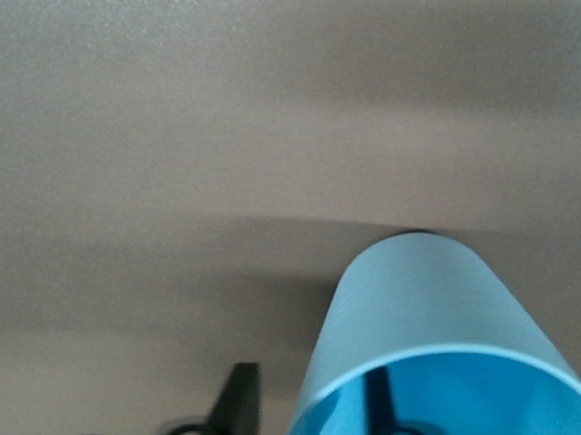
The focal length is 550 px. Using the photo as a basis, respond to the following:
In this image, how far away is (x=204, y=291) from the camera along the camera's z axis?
20.6cm

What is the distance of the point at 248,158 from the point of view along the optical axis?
7.27 inches

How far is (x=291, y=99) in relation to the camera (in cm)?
17.5

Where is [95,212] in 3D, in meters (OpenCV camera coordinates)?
(-0.068, -0.002, 0.198)

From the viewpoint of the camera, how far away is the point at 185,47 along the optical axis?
0.173 m

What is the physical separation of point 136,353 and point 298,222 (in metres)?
0.086

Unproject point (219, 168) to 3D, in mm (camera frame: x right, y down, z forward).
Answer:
(-23, -16, 187)

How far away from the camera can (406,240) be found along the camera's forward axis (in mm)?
179

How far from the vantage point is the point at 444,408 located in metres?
0.182

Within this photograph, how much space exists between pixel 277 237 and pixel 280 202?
0.013 metres

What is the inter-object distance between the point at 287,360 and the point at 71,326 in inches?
3.29

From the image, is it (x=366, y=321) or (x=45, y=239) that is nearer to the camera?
(x=366, y=321)

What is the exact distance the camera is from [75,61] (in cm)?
17.9

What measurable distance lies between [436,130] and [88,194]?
12.0 centimetres

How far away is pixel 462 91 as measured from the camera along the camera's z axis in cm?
16.8

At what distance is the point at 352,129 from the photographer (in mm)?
177

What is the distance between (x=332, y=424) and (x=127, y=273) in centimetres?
9.4

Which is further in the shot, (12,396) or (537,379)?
(12,396)

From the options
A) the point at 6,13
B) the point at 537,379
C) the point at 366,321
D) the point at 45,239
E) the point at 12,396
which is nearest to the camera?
the point at 366,321

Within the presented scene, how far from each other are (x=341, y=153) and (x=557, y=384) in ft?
0.309

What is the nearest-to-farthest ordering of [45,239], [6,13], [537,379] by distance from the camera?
[537,379] < [6,13] < [45,239]

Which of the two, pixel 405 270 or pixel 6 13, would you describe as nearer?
pixel 405 270

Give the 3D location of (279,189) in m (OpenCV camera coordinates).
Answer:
(-0.004, -0.009, 0.187)
